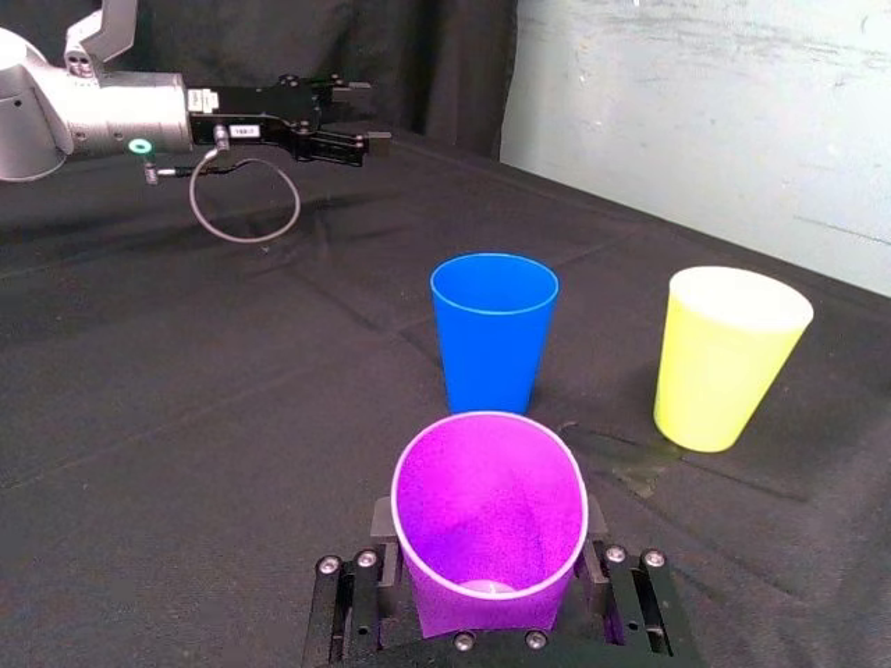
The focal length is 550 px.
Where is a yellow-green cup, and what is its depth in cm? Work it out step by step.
Location: (713, 402)
Edge pixels: (722, 450), (745, 270)
Span in pixels = √((745 - 722)² + (450 - 270)²) = 181 px
True span ≈ 9.4 cm
Distance from the camera = focal length × true span / span in pixels = 550 × 9.4 / 181 = 28.6 cm
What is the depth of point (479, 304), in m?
0.311
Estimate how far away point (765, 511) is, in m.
0.257
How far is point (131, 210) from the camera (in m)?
0.570
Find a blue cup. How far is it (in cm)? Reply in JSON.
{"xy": [493, 298], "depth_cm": 31.0}
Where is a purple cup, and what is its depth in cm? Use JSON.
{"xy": [490, 500], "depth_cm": 18.9}
